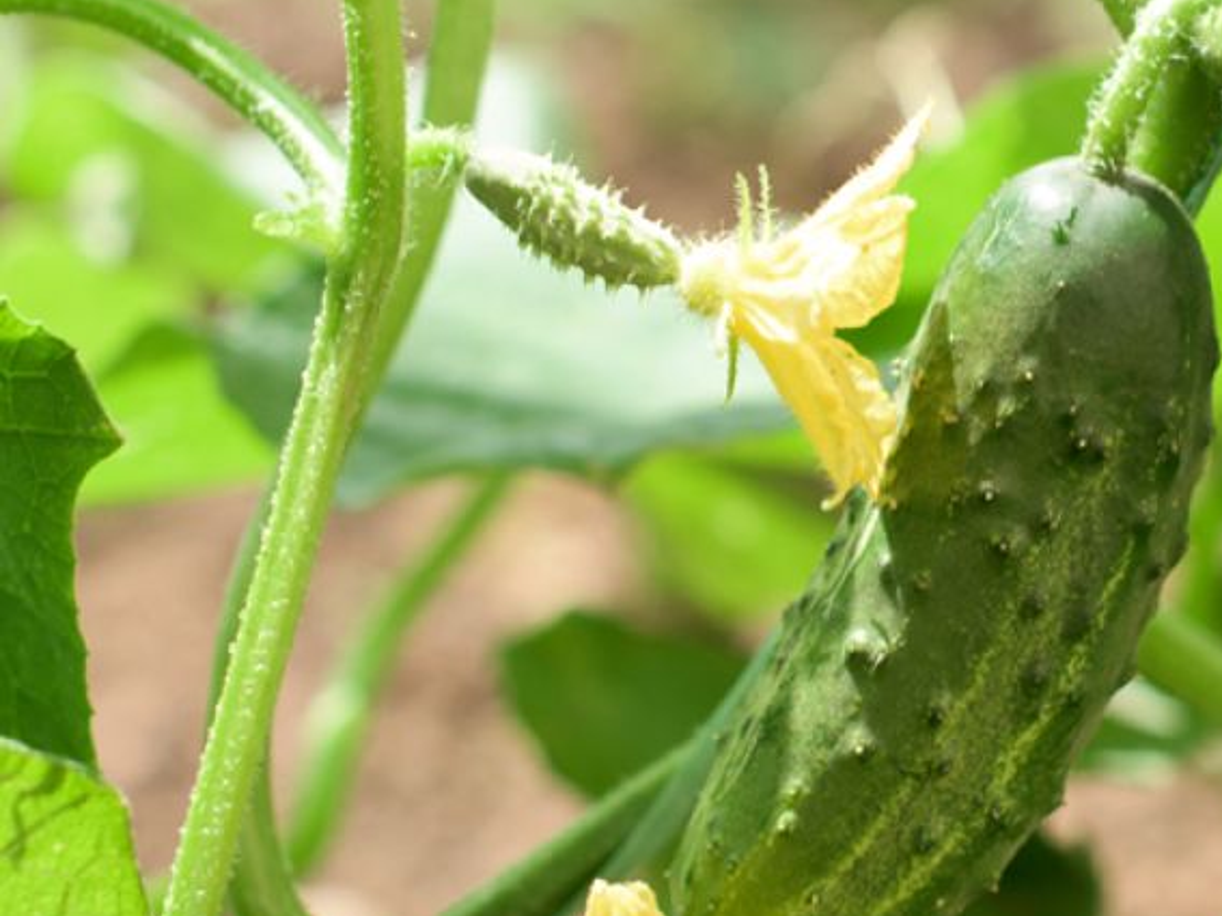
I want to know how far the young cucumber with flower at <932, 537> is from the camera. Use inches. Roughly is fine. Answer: 18in.
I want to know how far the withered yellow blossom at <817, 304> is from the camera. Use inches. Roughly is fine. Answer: 18in.
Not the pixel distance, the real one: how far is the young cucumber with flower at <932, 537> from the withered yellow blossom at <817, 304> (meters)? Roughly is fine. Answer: 0.03m.
